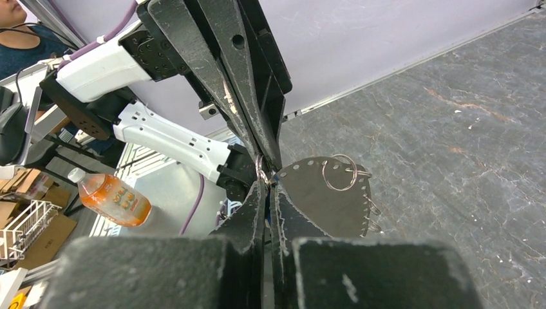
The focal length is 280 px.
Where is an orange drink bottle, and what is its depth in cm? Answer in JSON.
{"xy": [109, 196], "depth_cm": 63.4}
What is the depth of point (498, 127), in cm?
47.9
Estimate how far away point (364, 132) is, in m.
0.598
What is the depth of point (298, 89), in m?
0.781
